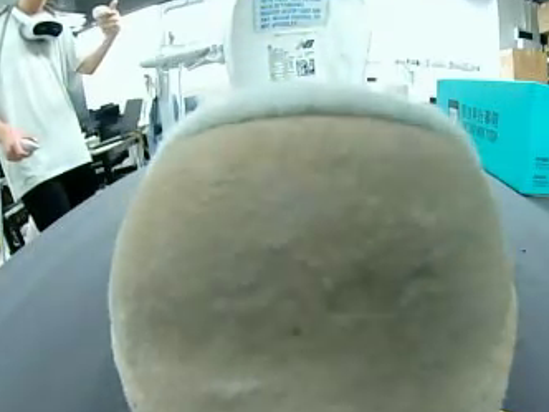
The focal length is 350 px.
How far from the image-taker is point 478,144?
1.492 ft

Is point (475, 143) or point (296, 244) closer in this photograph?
point (296, 244)

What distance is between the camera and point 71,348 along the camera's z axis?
182 millimetres

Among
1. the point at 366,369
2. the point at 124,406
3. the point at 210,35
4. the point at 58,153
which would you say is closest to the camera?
the point at 366,369

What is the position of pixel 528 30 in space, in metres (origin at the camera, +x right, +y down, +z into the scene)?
(3.289, -2.747, 3.499)

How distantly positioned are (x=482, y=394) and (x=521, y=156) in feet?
1.307

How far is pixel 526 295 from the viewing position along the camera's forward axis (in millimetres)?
167

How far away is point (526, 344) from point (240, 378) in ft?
0.530

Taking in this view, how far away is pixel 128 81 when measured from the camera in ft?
11.199

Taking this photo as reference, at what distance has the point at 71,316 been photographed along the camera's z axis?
0.217 m

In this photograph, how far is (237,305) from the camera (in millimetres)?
46

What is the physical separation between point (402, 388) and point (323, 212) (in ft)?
0.091

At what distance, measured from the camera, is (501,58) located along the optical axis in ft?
7.274

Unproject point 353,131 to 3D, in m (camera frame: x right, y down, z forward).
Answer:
(0.011, -0.011, 0.047)

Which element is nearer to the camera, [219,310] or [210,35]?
[219,310]

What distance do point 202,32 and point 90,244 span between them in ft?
5.760

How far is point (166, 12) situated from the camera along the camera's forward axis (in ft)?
6.390

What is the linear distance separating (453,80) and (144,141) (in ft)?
7.046

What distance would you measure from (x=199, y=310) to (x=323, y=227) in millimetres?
21

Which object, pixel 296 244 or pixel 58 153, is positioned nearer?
pixel 296 244

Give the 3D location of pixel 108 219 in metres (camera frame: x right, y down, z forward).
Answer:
(-0.222, 0.007, 0.428)

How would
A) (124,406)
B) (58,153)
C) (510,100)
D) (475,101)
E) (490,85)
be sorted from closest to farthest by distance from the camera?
(124,406), (510,100), (490,85), (475,101), (58,153)

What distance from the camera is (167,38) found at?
177.9 cm
